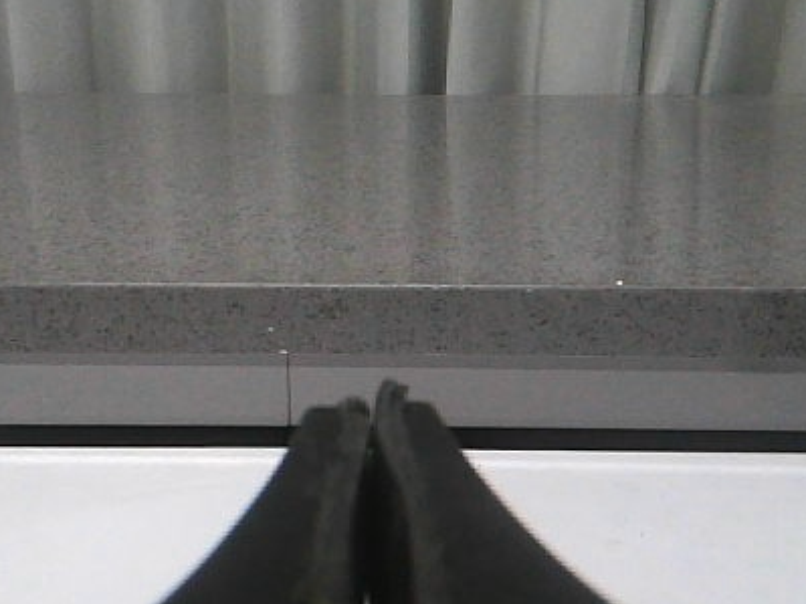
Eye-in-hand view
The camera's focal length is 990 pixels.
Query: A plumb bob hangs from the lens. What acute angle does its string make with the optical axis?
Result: 69°
